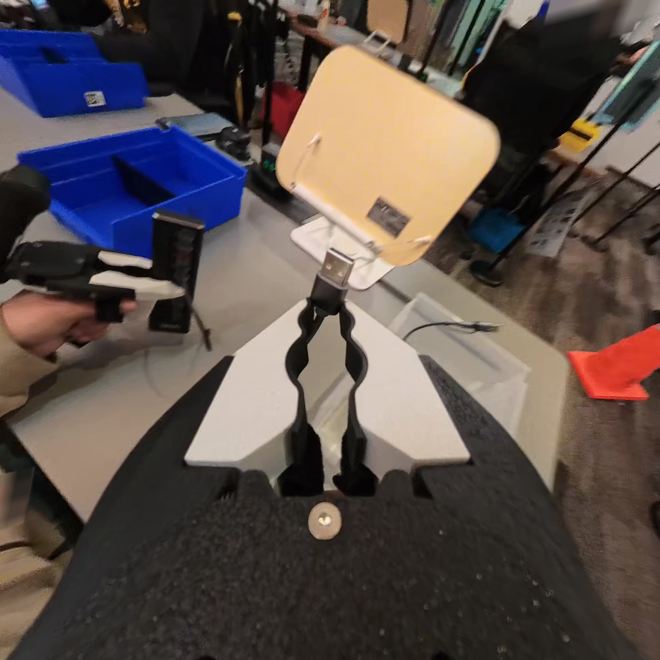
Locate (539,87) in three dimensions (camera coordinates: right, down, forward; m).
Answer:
(0.919, -1.063, 1.216)

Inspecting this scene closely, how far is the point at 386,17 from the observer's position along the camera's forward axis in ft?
6.721

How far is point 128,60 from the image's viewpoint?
84.5cm

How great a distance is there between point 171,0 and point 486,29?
229.30 inches

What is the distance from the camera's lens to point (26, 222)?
25.7 centimetres

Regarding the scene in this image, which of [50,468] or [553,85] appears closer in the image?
[50,468]

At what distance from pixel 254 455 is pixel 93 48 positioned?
1315 millimetres

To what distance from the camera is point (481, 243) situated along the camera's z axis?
2190 mm

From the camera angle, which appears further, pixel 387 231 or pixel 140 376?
pixel 387 231

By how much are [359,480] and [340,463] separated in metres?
0.036

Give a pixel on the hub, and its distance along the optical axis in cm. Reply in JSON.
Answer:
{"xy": [176, 250], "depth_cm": 32.5}

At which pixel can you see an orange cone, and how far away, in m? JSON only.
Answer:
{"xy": [617, 371], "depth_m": 1.449}

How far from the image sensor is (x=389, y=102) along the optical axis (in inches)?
17.47

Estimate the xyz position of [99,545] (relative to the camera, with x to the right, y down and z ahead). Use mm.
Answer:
(-41, 39, 50)

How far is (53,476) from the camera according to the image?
30.4 centimetres

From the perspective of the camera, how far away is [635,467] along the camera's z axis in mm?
1329

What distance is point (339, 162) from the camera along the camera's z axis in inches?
19.41

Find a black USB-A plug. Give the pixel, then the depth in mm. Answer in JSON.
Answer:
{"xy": [333, 271], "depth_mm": 127}

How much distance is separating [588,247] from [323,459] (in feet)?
11.674
